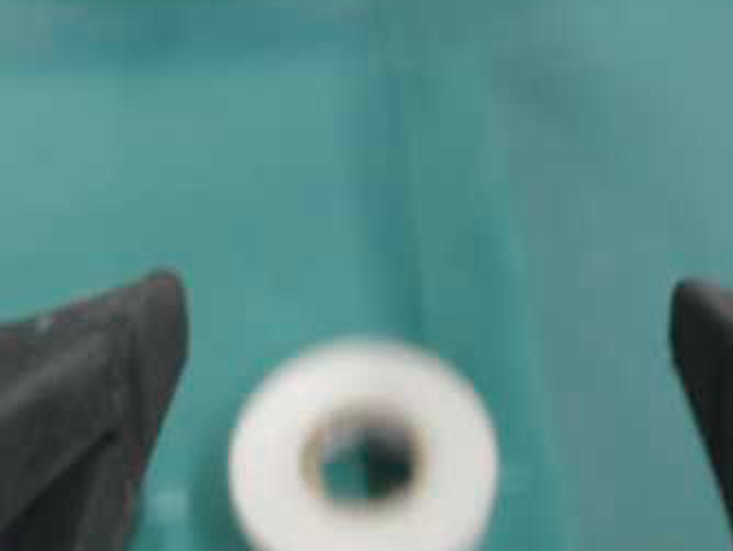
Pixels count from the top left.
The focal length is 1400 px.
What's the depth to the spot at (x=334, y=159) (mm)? 503 millimeters.
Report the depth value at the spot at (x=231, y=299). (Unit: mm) Depth: 469 millimeters.
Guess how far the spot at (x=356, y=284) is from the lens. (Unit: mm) It's about 473 millimeters away.
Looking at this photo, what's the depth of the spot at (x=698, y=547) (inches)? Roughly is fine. That's 17 inches.
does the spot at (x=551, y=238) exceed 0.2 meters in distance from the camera Yes.
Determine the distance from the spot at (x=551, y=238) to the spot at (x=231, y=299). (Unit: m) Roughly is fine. Around 0.11 meters.
